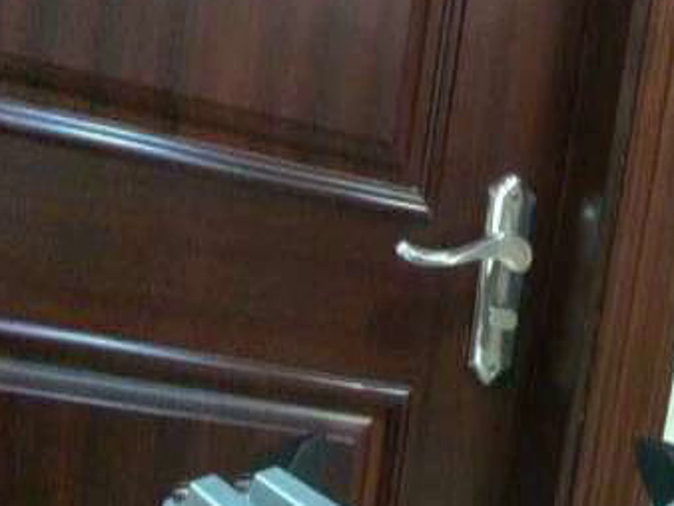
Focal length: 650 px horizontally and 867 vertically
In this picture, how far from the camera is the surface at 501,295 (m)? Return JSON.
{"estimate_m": 0.580}

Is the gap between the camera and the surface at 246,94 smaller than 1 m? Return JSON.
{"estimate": true}

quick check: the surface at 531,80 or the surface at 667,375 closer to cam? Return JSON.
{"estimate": "surface at 667,375"}

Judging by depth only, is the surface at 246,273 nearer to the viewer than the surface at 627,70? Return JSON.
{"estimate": false}

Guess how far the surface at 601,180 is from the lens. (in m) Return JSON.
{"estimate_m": 0.511}

